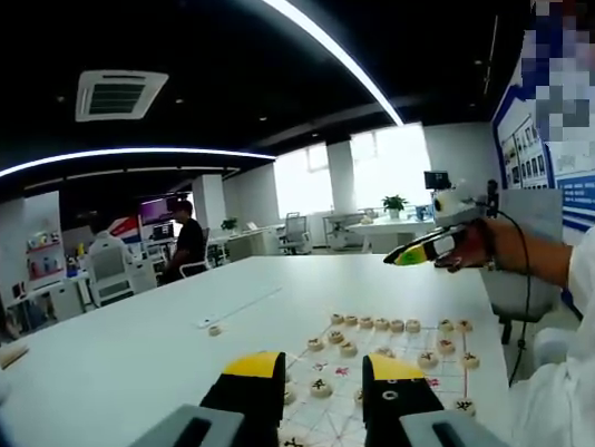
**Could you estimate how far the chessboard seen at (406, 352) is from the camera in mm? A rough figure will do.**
278 mm.

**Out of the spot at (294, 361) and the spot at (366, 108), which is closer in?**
The spot at (294, 361).

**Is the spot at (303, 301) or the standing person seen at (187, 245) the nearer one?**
The spot at (303, 301).

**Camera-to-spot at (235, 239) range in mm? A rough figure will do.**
4167 mm.

